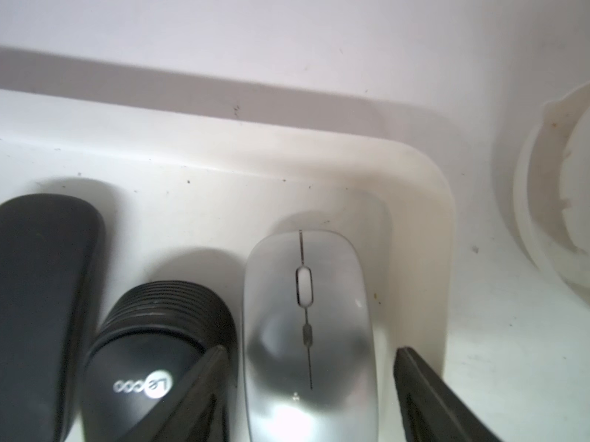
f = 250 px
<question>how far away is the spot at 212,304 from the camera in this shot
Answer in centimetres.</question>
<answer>Roughly 11.6 cm.</answer>
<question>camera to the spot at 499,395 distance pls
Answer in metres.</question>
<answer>The spot at 499,395 sits about 0.124 m away.</answer>
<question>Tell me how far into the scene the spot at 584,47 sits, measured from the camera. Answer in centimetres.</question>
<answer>I'd estimate 13.3 cm.</answer>
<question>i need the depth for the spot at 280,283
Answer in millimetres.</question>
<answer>Approximately 97 mm.</answer>
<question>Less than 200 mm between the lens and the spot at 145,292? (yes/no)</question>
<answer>yes</answer>
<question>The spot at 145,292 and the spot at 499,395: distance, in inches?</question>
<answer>Approximately 7.1 in.</answer>
